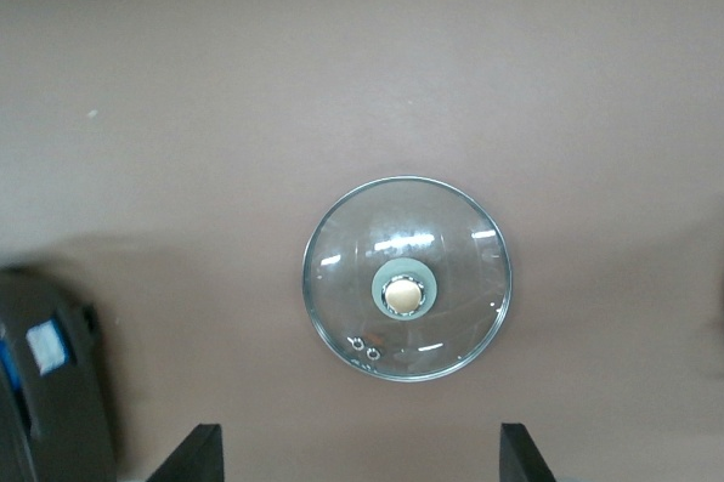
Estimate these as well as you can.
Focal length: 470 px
Input: Relative to the hand, does the lid at pixel 406,270 fall on the left or right?
Output: Right.
Input: How far must you still advance to be level with the lid at pixel 406,270? Roughly is fine.
Output: 36 cm.
Input: My camera shows the lid at pixel 406,270; should I move up or down in this frame to point straight at it?
Output: Up.
